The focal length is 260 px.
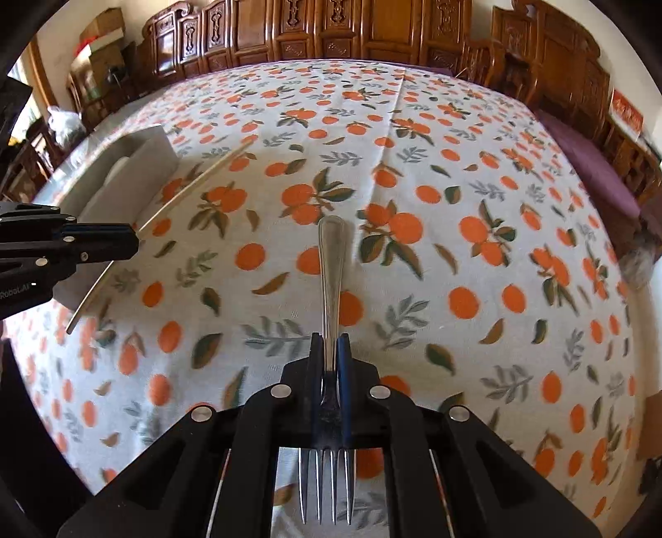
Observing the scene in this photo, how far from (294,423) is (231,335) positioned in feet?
0.269

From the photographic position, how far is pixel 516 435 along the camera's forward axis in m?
0.095

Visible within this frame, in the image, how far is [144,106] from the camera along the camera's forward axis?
46.4cm

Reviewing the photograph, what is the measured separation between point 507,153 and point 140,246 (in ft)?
1.318

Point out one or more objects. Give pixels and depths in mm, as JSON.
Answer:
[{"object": "metal fork", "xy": [329, 264], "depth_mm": 153}]

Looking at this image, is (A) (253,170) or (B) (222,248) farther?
(A) (253,170)

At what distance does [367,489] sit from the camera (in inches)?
3.62

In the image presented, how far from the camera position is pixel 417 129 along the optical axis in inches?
9.49

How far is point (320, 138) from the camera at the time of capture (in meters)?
0.232

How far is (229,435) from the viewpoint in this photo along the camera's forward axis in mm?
64

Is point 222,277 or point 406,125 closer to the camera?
point 222,277

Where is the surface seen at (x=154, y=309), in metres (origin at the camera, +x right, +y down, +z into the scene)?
(-0.122, 0.021, 0.146)

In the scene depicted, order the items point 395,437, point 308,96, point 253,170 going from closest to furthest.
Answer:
point 395,437 → point 253,170 → point 308,96

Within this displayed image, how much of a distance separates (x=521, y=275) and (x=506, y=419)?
0.327ft

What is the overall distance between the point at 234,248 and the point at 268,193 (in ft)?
0.184

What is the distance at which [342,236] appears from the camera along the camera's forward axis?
165mm

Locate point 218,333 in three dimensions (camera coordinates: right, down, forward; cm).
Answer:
(-6.5, 3.2, 13.7)

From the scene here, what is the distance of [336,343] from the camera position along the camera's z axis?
0.382 feet
